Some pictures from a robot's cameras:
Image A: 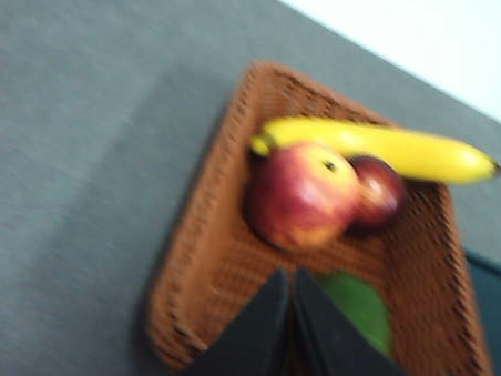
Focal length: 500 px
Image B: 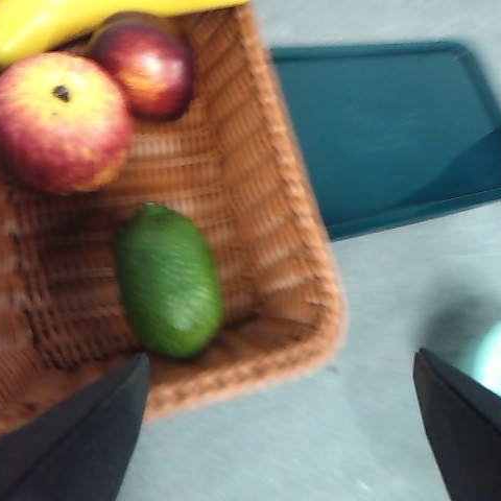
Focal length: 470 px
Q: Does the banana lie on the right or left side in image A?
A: right
